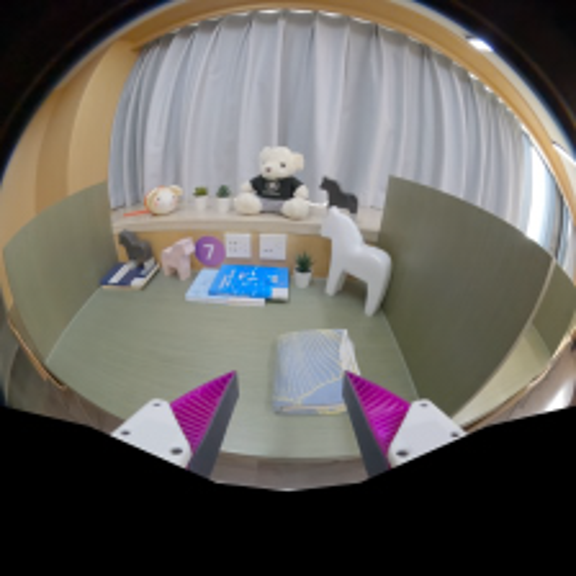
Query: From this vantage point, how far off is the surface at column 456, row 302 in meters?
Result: Seen from the camera, the surface at column 456, row 302 lies at a depth of 0.320 metres.
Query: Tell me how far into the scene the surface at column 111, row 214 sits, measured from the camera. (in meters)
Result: The camera sees the surface at column 111, row 214 at a depth of 0.880 metres.
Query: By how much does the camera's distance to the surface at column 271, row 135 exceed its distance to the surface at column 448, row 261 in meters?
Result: In this image, the surface at column 271, row 135 is behind the surface at column 448, row 261 by roughly 0.512 metres.
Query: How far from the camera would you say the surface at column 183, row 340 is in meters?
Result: The camera is separated from the surface at column 183, row 340 by 0.512 metres.
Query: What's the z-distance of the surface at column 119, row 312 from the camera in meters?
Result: The z-distance from the camera to the surface at column 119, row 312 is 0.563 metres.
